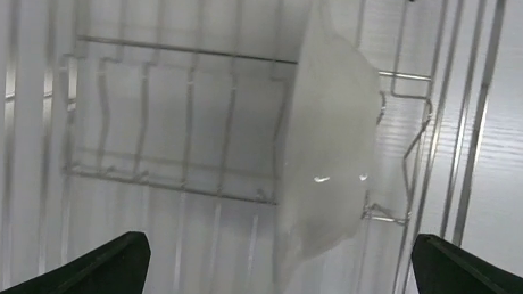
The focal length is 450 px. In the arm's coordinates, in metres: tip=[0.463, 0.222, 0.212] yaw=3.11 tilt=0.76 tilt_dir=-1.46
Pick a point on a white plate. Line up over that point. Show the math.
White plate: pixel (328, 161)
Spot straight below the gripper: (289, 219)
Error right in the image ≈ 0.015 m
Error up in the image ≈ 0.022 m
Image right, in the arm's axes = (cos(yaw), sin(yaw)) = (cos(3.11), sin(3.11)) = (-1.000, 0.032)
Image up, in the arm's axes = (-sin(yaw), cos(yaw)) = (-0.032, -1.000)
Move = error right * image right + error up * image up = 0.015 * (-1.000, 0.032) + 0.022 * (-0.032, -1.000) = (-0.016, -0.022) m
Target = tip + move = (0.463, 0.222) + (-0.016, -0.022) = (0.447, 0.200) m
Distance to move = sqrt((-0.016)^2 + (-0.022)^2) = 0.027 m
Lined up before the move (within 0.02 m)? 0.027 >= 0.02, so no
